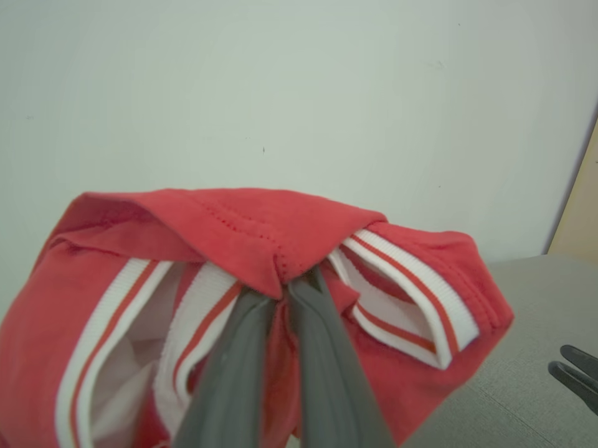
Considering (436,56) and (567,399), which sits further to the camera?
(436,56)

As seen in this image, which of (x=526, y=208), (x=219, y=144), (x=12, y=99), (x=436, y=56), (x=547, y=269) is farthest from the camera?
(x=526, y=208)

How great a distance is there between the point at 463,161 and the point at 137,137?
832mm

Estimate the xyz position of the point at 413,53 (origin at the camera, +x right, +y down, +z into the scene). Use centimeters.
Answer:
(25.1, -37.4, 67.9)

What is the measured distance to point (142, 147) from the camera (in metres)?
0.480

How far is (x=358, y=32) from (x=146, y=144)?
1.501ft

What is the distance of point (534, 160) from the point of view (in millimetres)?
1049

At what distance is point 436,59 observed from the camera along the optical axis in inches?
28.11

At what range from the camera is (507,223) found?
109.8cm

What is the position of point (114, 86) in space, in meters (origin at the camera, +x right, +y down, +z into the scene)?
(-0.277, -0.208, 0.438)

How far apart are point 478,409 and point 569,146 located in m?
1.134

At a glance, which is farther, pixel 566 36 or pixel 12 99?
pixel 566 36

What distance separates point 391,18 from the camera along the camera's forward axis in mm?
625

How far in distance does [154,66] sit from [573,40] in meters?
1.145

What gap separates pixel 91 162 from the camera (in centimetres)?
44.8

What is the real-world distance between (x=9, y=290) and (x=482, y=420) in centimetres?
74.2

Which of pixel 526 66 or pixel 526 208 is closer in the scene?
pixel 526 66

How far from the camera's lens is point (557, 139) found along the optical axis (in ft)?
3.495

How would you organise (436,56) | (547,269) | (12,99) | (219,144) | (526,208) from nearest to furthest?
(12,99) → (219,144) → (436,56) → (547,269) → (526,208)

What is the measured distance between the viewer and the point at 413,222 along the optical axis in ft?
2.810

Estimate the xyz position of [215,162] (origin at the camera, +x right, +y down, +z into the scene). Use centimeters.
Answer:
(-15.0, -11.2, 54.6)

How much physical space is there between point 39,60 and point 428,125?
2.564 ft

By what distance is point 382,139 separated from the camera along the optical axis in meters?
0.718
